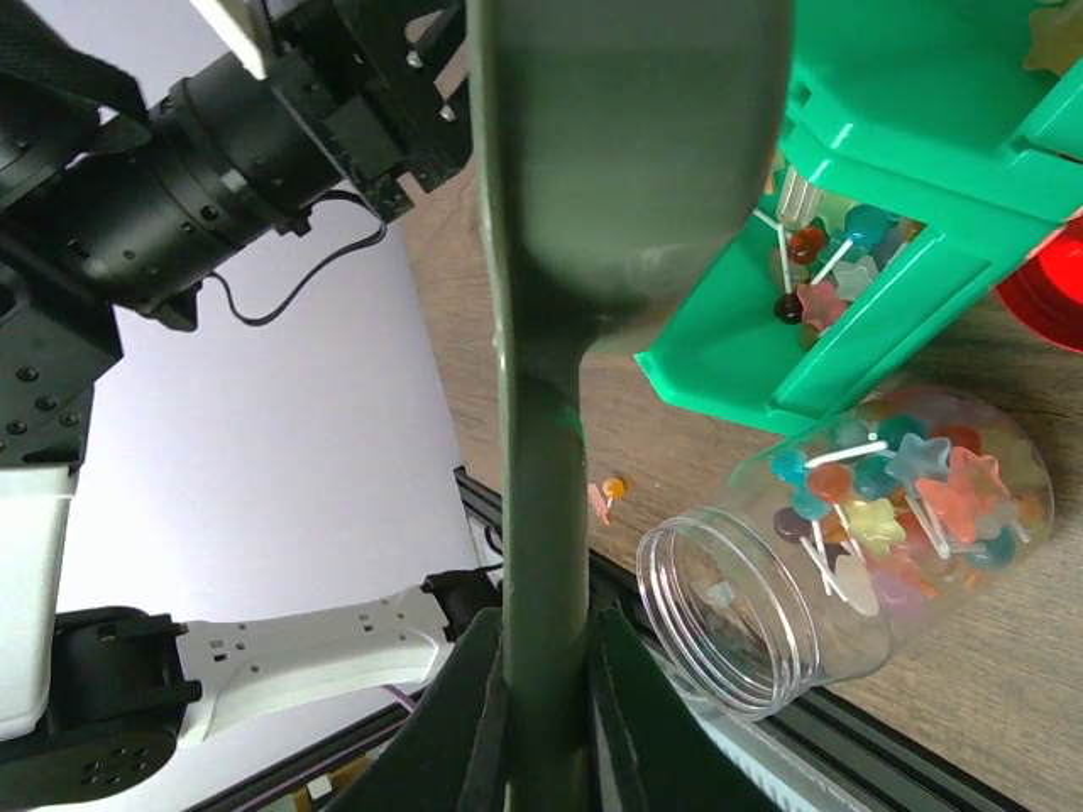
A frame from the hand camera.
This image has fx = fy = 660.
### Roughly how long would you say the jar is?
5.4 inches.

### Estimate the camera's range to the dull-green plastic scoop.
2.6 inches.

